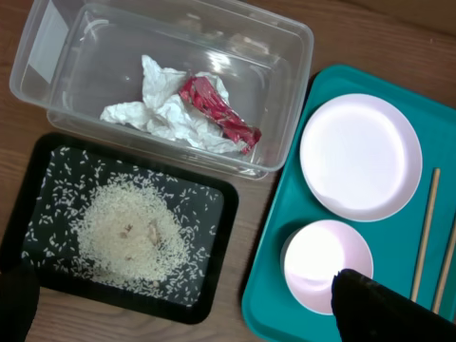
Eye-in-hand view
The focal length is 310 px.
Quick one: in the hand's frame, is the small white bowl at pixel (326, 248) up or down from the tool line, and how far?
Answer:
For the arm to point straight at the small white bowl at pixel (326, 248), its up/down shift in the end effector's frame is 224 millimeters down.
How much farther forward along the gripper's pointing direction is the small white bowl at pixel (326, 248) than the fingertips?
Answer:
The approach depth from the fingertips to the small white bowl at pixel (326, 248) is about 281 millimeters.
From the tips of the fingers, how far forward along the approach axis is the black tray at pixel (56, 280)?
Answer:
For the fingertips to be even with the black tray at pixel (56, 280), the arm must advance 231 millimeters.
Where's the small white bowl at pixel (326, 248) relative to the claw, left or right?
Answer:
Aligning the TCP with the small white bowl at pixel (326, 248) requires a shift to the right.
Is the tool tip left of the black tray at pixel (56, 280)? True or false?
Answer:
false
